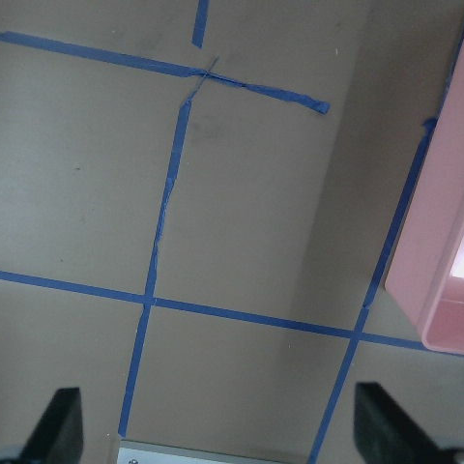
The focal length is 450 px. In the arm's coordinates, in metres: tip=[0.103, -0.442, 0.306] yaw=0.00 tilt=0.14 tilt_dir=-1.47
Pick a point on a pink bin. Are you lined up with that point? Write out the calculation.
Pink bin: pixel (438, 275)
Going straight down, the gripper lands at: (191, 218)
Offset right in the picture ≈ 0.207 m
Offset up in the picture ≈ -0.034 m
Picture right, in the arm's axes = (cos(yaw), sin(yaw)) = (cos(0.00), sin(0.00)) = (1.000, 0.000)
Picture up, in the arm's axes = (-sin(yaw), cos(yaw)) = (0.000, 1.000)
Move = offset right × picture right + offset up × picture up = 0.207 × (1.000, 0.000) + (-0.034) × (0.000, 1.000) = (0.207, -0.034) m
Goal = tip + move = (0.103, -0.442) + (0.207, -0.034) = (0.310, -0.476) m
Distance to move = √(0.207² + (-0.034)²) = 0.210 m
Lined up (within 0.02 m)? 0.210 ≥ 0.02, so no
